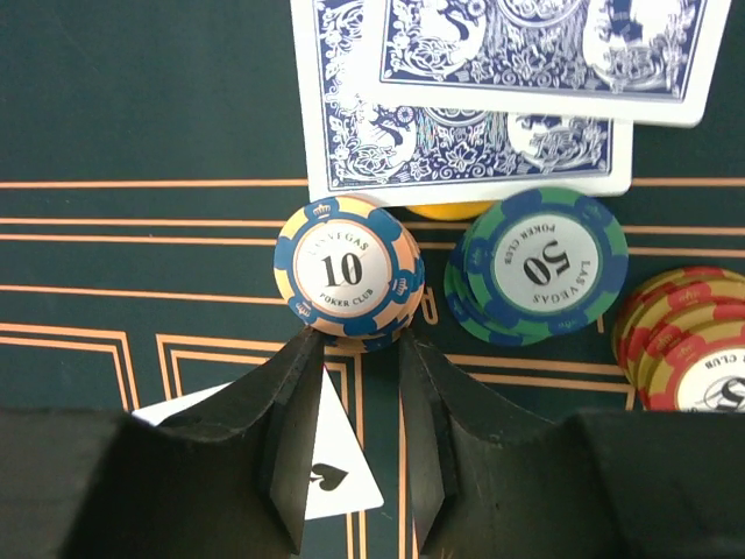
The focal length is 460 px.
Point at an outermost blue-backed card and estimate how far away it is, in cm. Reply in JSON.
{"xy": [634, 61], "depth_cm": 11.3}
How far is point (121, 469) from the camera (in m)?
0.034
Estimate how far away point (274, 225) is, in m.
0.149
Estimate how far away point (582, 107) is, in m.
0.116
